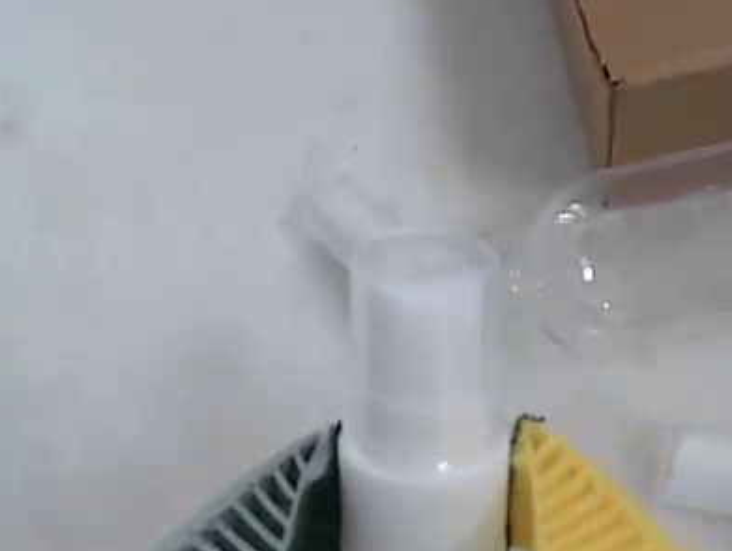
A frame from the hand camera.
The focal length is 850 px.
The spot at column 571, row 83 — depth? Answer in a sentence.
The depth is 0.218 m.

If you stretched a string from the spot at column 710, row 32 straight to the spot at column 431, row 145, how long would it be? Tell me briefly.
Approximately 0.072 m.

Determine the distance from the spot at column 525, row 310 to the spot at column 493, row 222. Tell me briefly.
roughly 0.027 m

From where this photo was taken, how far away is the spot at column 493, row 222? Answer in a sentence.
It's roughly 0.211 m from the lens.

